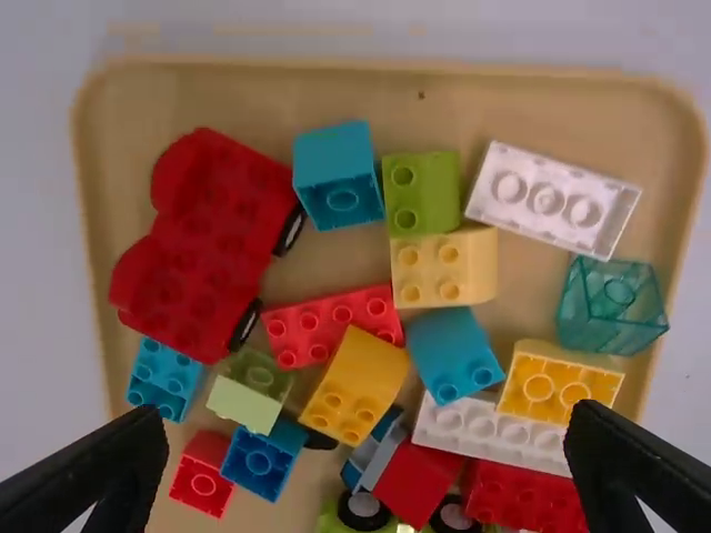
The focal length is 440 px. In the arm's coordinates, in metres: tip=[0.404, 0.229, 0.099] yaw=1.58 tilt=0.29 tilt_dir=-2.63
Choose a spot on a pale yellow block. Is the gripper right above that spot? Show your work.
Pale yellow block: pixel (444, 268)
Where the gripper would land: (398, 305)
Error right in the picture ≈ 0.019 m
Error up in the picture ≈ 0.017 m
Picture right, in the arm's axes = (cos(yaw), sin(yaw)) = (cos(1.58), sin(1.58)) = (-0.009, 1.000)
Picture up, in the arm's axes = (-sin(yaw), cos(yaw)) = (-1.000, -0.009)
Move = error right · picture right + error up · picture up = 0.019 · (-0.009, 1.000) + 0.017 · (-1.000, -0.009) = (-0.017, 0.019) m
Goal = tip + move = (0.404, 0.229) + (-0.017, 0.019) = (0.387, 0.248) m
Length of the move = √((-0.017)² + 0.019²) = 0.025 m
Lined up (within 0.02 m)? 0.025 ≥ 0.02, so no
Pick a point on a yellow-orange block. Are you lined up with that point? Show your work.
Yellow-orange block: pixel (357, 382)
Where the gripper would land: (398, 305)
Error right in the picture ≈ -0.017 m
Error up in the picture ≈ -0.034 m
Picture right, in the arm's axes = (cos(yaw), sin(yaw)) = (cos(1.58), sin(1.58)) = (-0.009, 1.000)
Picture up, in the arm's axes = (-sin(yaw), cos(yaw)) = (-1.000, -0.009)
Move = error right · picture right + error up · picture up = -0.017 · (-0.009, 1.000) + (-0.034) · (-1.000, -0.009) = (0.034, -0.017) m
Goal = tip + move = (0.404, 0.229) + (0.034, -0.017) = (0.438, 0.212) m
Length of the move = √(0.034² + (-0.017)²) = 0.038 m
Lined up (within 0.02 m)? 0.038 ≥ 0.02, so no
